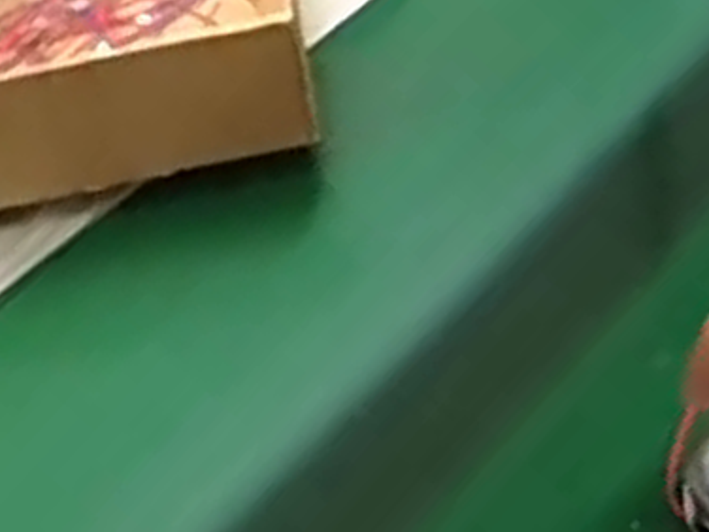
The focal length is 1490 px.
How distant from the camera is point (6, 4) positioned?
0.806 meters

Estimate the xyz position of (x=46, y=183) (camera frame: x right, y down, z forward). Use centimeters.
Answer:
(-13.6, -3.7, 67.4)

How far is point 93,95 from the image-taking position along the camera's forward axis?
651 millimetres

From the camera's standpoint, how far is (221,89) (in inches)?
25.71

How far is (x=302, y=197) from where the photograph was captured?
2.305 feet

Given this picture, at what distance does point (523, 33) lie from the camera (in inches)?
34.27

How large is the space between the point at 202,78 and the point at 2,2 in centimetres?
20.5

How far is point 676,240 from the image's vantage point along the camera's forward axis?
0.904 m

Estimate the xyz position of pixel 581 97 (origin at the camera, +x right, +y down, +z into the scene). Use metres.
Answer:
(0.136, -0.101, 0.881)

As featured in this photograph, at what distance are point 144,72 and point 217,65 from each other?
3.2cm

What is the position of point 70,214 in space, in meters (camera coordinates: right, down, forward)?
(-0.126, -0.024, 0.681)

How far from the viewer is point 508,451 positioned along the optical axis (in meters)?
0.684

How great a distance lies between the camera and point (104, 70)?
0.646 m

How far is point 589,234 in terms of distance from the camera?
2.979ft
